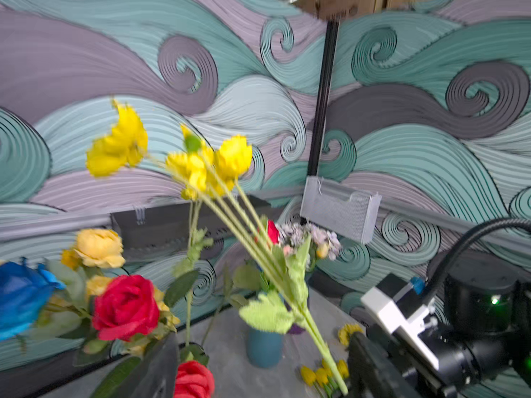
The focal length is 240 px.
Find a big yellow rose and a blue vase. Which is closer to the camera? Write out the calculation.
Big yellow rose: at (98, 247), depth ≈ 31.0 cm
Blue vase: at (263, 344), depth ≈ 64.7 cm
Compare the depths: 31.0 < 64.7
Answer: big yellow rose
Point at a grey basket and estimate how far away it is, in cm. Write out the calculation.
Location: (337, 207)
Edges: (302, 199), (376, 220)
Size in pixels = √((376 - 302)² + (220 - 199)²) = 77 px
Physical size ≈ 27.5 cm
Depth = focal length × physical size / size in pixels = 240 × 27.5 / 77 = 85.7 cm
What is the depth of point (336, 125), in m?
0.90
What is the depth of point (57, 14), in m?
0.44
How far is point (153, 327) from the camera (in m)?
0.23
